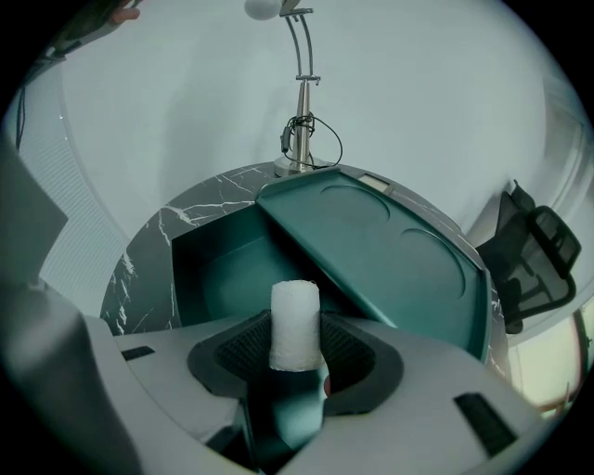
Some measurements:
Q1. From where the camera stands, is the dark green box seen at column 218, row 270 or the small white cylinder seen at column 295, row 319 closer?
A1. small white cylinder

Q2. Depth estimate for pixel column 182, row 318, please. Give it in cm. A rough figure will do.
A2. 7

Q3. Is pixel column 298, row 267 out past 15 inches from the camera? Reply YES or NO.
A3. NO.

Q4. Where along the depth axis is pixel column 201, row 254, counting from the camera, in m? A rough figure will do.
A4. 0.14

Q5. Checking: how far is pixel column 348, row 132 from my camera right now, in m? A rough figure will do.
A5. 0.46

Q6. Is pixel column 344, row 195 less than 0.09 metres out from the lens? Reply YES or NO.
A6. NO.

